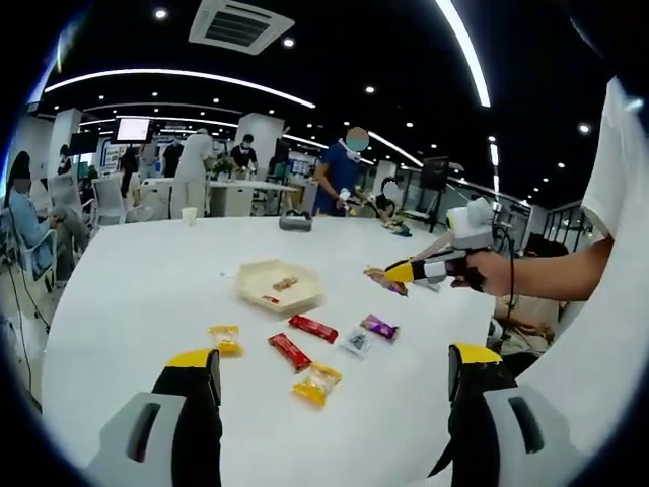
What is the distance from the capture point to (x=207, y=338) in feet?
0.998

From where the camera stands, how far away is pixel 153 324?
0.913 ft

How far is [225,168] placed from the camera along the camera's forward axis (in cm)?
281.7

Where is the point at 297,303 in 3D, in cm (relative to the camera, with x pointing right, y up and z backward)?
(-6.8, -11.3, -43.2)

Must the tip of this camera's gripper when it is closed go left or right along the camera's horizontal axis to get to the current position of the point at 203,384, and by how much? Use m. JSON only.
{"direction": "left", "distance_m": 0.051}

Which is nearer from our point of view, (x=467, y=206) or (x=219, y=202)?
(x=467, y=206)

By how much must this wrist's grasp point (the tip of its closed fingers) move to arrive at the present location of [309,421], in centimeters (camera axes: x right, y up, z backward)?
(-2.4, -17.4, -8.9)

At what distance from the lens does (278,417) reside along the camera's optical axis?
20.9cm

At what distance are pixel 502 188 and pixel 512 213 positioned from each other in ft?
2.788

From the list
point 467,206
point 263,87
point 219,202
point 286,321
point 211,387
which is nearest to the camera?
point 211,387

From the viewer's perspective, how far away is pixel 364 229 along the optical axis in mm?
1390

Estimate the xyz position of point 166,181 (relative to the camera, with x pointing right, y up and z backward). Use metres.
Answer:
(-1.924, 0.802, -1.897)

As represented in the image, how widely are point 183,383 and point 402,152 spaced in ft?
20.900

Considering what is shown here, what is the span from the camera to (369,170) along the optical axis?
18.518 ft

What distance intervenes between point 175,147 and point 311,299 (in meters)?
5.064

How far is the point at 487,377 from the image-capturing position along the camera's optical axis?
6.0cm

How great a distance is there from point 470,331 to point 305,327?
0.444 meters

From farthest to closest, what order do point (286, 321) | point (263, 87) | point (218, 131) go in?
point (218, 131)
point (263, 87)
point (286, 321)

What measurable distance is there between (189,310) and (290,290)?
249 millimetres

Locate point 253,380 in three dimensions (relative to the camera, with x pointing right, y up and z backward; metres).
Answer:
(-0.112, -0.191, -0.256)

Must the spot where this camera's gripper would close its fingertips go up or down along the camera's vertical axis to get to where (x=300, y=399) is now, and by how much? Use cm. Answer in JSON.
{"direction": "down", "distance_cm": 16.0}

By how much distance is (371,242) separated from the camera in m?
1.106

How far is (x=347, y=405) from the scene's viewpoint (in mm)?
249

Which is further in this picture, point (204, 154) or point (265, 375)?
point (204, 154)

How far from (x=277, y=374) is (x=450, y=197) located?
6.381 m

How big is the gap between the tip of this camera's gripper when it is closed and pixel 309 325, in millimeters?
289

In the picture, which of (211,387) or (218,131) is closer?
(211,387)
